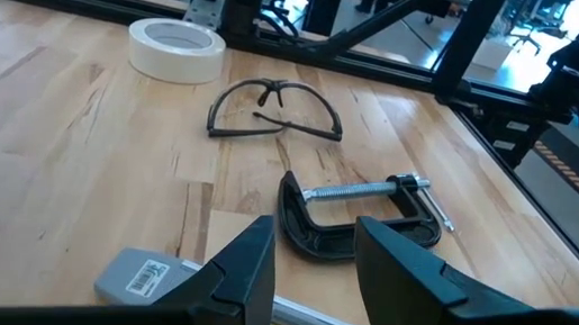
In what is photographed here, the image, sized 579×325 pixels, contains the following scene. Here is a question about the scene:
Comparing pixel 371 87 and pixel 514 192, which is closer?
pixel 514 192

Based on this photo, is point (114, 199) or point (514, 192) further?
point (514, 192)

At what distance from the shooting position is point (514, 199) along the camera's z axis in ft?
1.377

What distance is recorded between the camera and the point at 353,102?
1.718 feet

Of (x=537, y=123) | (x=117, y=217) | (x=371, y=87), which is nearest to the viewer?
(x=117, y=217)

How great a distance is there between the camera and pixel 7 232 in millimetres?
225

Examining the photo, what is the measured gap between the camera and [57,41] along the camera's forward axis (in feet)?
1.451

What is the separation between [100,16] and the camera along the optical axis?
0.528 metres

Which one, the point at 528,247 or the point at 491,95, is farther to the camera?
the point at 491,95

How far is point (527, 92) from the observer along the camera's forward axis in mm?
716

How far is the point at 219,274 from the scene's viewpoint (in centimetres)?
6.7

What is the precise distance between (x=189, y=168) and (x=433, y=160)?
0.294 meters

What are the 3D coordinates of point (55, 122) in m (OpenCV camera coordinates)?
(-0.207, -0.036, 0.322)

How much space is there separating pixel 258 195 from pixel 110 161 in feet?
0.408

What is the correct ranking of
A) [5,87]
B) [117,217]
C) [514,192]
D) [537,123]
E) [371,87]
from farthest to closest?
[537,123]
[371,87]
[514,192]
[5,87]
[117,217]

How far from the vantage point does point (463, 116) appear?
0.592 metres

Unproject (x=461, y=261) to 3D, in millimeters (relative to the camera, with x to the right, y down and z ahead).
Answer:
(149, 86, 311)

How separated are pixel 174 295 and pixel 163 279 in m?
0.167

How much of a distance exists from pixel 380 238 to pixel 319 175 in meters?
0.272

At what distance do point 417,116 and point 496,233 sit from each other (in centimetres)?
23.5

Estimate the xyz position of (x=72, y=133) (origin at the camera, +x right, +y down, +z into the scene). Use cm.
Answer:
(-18.8, -2.5, 31.5)

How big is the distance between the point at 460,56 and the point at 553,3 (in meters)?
4.746

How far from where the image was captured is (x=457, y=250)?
322 mm
